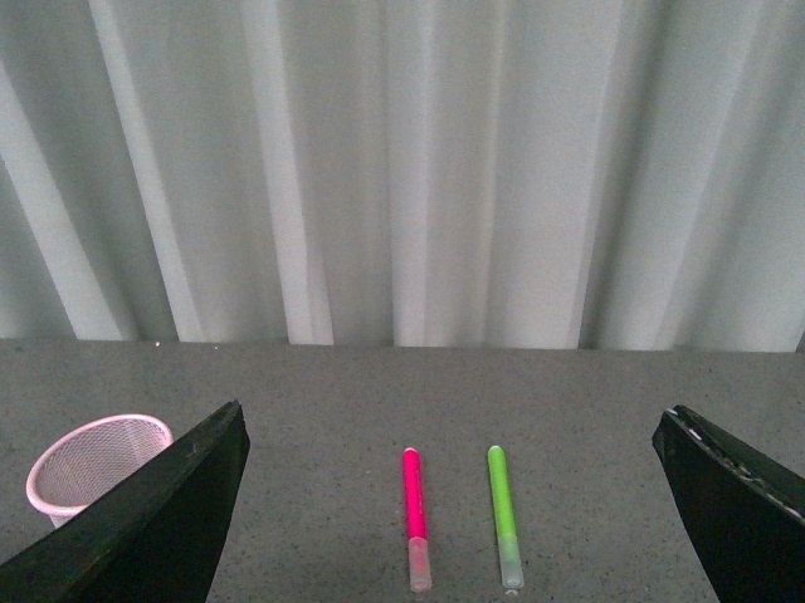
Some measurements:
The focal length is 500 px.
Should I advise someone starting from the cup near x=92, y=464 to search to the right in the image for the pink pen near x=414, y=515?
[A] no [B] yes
[B]
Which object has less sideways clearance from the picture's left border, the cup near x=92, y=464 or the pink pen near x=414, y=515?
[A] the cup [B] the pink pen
[A]
